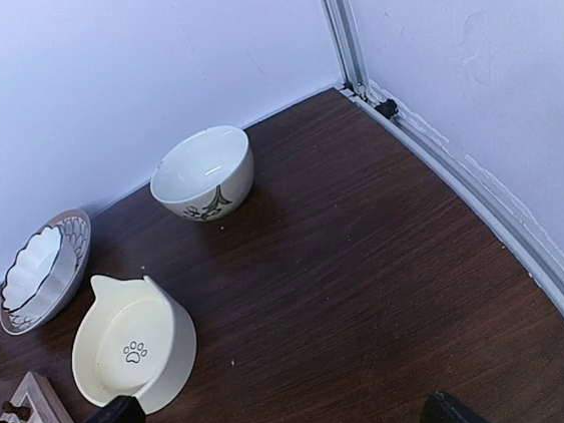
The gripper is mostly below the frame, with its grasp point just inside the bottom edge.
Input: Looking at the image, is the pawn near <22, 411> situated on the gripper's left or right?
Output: Left.
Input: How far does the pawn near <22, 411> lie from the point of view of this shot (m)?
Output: 0.264 meters.
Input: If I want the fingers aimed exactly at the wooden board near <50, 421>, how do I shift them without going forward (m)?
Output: 0.231 meters to the left; 0.185 meters down.
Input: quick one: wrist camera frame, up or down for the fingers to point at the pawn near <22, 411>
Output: Down.
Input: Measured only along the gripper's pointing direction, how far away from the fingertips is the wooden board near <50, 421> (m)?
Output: 0.097 meters.
